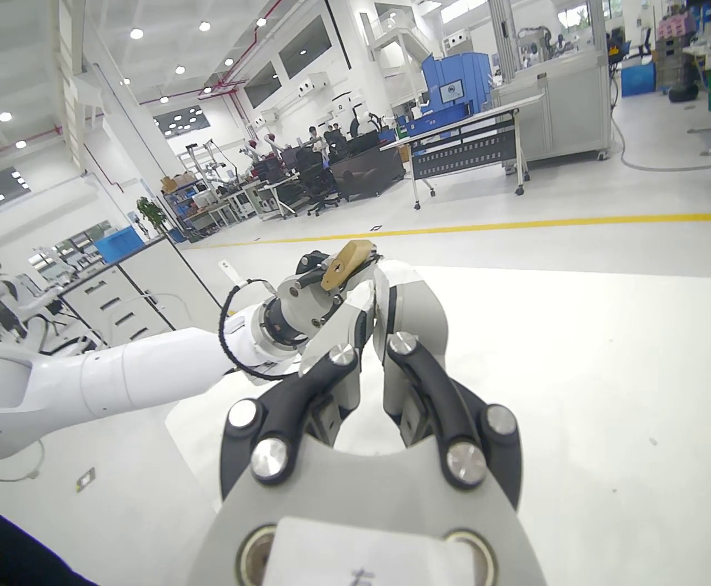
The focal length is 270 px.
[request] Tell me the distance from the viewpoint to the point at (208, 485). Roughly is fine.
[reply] The distance from the camera to the point at (208, 485) is 0.39 meters.
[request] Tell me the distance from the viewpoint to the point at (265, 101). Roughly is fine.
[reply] The distance from the camera to the point at (265, 101) is 5.96 meters.
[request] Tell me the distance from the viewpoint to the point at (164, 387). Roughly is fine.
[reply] The distance from the camera to the point at (164, 387) is 0.32 meters.
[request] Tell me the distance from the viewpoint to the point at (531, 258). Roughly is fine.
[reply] The distance from the camera to the point at (531, 258) is 1.57 meters.
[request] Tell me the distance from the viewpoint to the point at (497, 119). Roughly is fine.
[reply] The distance from the camera to the point at (497, 119) is 2.27 meters.
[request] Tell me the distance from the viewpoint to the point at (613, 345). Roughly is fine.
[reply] The distance from the camera to the point at (613, 345) is 0.33 meters.
